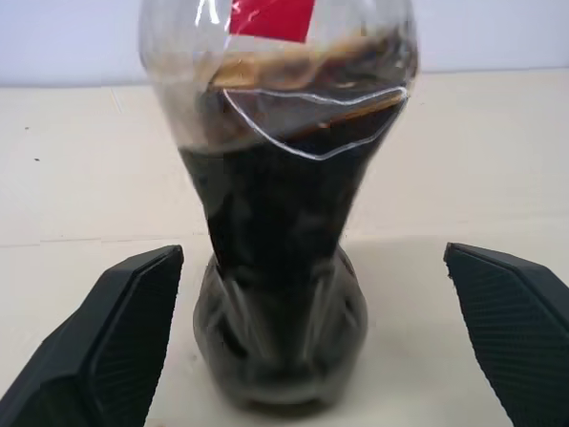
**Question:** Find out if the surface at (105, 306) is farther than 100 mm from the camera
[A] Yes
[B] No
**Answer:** B

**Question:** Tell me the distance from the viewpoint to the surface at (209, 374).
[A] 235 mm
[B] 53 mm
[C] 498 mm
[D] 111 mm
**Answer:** D

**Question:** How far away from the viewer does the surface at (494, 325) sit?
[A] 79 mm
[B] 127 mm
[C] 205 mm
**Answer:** A

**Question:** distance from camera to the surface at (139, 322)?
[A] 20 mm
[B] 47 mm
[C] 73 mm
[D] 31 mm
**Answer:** C

